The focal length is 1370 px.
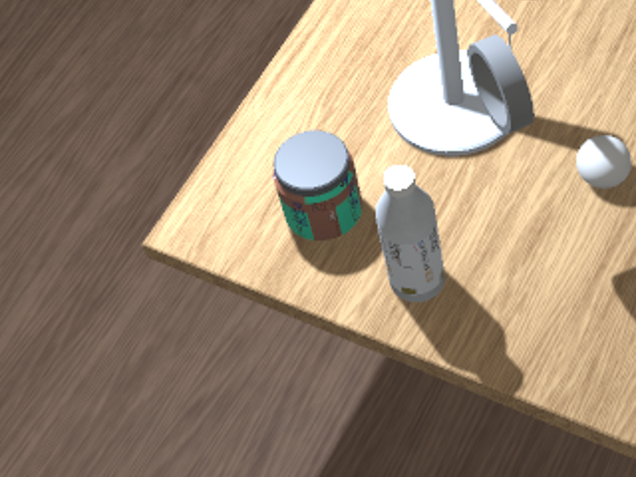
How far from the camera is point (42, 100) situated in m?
2.647

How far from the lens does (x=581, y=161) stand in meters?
1.482

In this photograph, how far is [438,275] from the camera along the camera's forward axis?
4.731 feet

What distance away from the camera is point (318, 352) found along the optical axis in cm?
223.3

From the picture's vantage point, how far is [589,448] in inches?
81.73

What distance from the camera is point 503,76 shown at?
4.170ft

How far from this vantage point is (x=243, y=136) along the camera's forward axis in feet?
5.343

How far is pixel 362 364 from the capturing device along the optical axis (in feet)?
7.248
